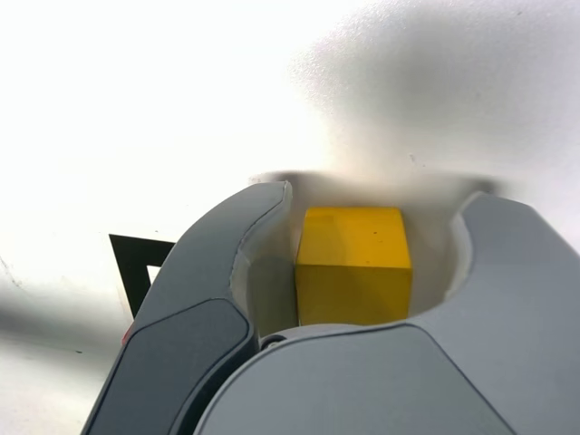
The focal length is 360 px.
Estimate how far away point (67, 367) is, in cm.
26.4
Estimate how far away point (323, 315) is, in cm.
12.9
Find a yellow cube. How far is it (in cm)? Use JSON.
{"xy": [354, 267], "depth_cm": 11.8}
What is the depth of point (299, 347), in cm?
6.0
